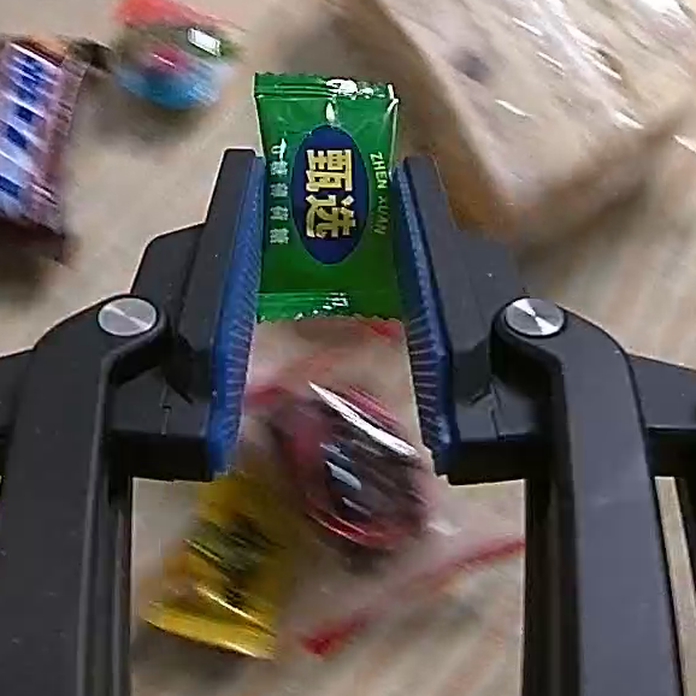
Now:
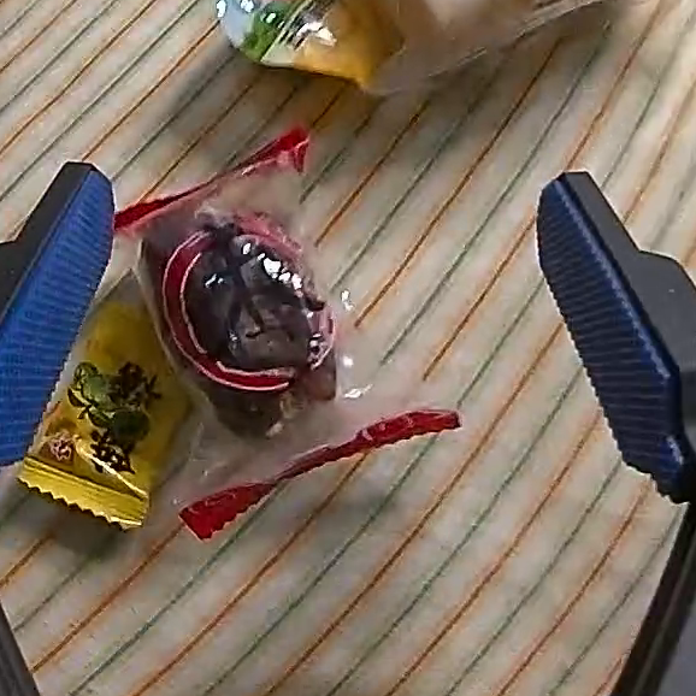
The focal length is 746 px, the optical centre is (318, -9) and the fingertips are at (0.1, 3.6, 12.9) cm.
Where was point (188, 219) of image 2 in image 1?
[295, 394]
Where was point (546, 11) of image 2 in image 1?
[601, 196]
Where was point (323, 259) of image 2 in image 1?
[407, 415]
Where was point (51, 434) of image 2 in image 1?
[175, 578]
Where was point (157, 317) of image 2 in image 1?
[271, 474]
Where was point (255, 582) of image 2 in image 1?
[364, 689]
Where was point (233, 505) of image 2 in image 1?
[343, 628]
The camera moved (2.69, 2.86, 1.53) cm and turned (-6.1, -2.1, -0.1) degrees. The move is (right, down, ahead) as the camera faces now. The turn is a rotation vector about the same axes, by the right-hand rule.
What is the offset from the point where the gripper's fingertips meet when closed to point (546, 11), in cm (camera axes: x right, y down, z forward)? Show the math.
In image 1: (601, 196)
Lens distortion: too large to triangulate
Depth ≈ 16.3 cm
Right of the camera = (x - centre x) × depth / focal length = (546 - 318) × 16.3 / 746 = 5.0 cm
Down from the camera = (y - centre y) × depth / focal length = (11 - (-9)) × 16.3 / 746 = 0.4 cm
From the fingertips = (right, down, depth) - fingertips = (5.0, 0.4, 16.3) - (0.1, 3.6, 12.9) = (4.9, -3.2, 3.4) cm
Would the fingertips close on that exact spot? no
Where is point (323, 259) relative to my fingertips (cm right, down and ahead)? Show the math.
In image 1: (407, 415)
Lens distortion: too large to triangulate
Depth ≈ 15.6 cm
Right of the camera ≈ 0.1 cm
Down from the camera ≈ 5.9 cm
From the fingertips = (right, down, depth) - fingertips = (0.1, 5.9, 15.6) - (0.1, 3.6, 12.9) = (0.0, 2.3, 2.7) cm
Would the fingertips close on that exact spot? no
